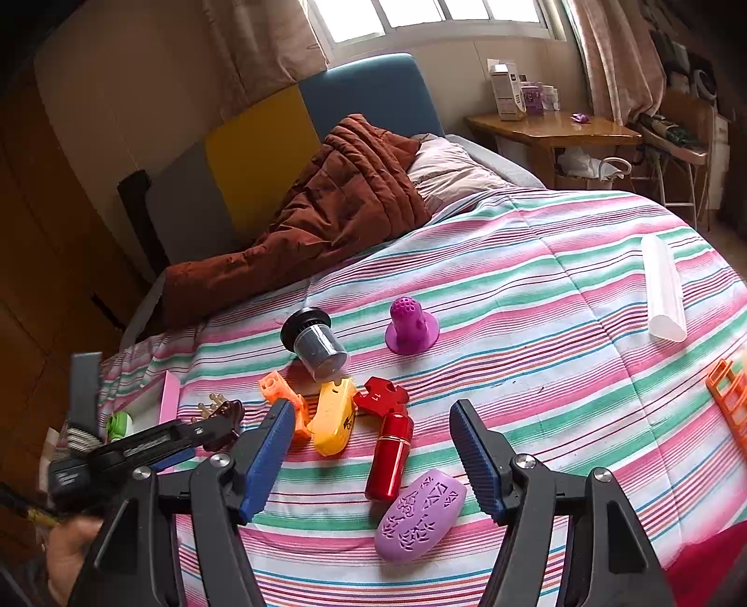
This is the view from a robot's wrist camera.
object width the yellow toy at column 330, row 427: 3.1 centimeters
the yellow toy at column 330, row 427 distance from viewpoint: 21.8 centimeters
